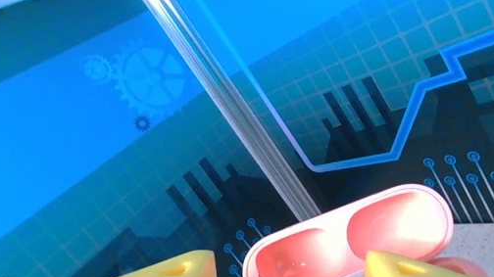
**Which vertical line of a 3x3 composition grid lies farther from the lid at (406, 219): left or right?**
left

**Going by the picture, should the lid at (406, 219) be shifted left or right to make it more off-centre?**
right

